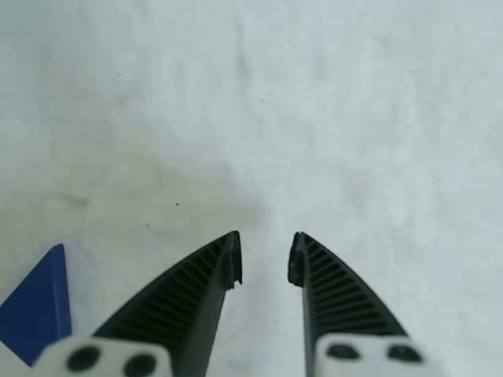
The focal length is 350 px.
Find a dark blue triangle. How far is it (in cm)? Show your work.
Location: (35, 301)
Opposite edges: (20, 283), (71, 328)
Apparent size = sqrt((71 - 20)^2 + (328 - 283)^2) = 68 px
Physical size ≈ 2.7 cm
Depth = focal length * physical size / apparent size = 350 * 2.7 / 68 = 13.9 cm
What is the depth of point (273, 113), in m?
0.139
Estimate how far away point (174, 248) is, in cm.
14.8
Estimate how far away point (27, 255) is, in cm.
15.2
